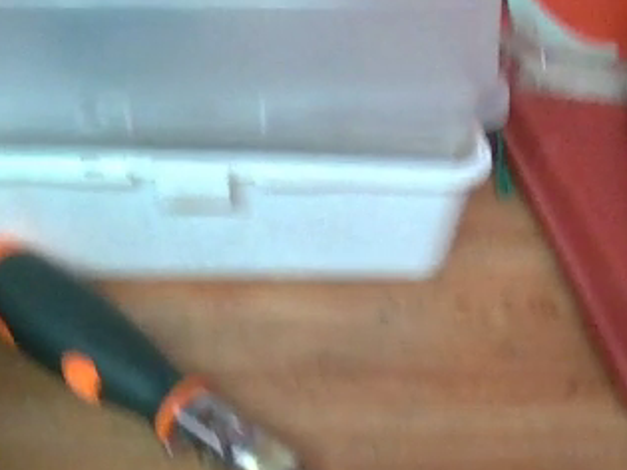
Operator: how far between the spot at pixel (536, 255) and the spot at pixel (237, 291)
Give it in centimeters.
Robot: 16.4 cm
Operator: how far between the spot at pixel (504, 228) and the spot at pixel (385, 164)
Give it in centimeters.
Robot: 12.3 cm
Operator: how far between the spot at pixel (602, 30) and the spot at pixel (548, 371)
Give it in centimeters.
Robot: 26.1 cm
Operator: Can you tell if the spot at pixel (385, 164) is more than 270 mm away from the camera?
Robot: Yes
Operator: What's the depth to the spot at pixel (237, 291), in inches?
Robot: 14.9 in
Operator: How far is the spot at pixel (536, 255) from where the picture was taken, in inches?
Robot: 16.4 in
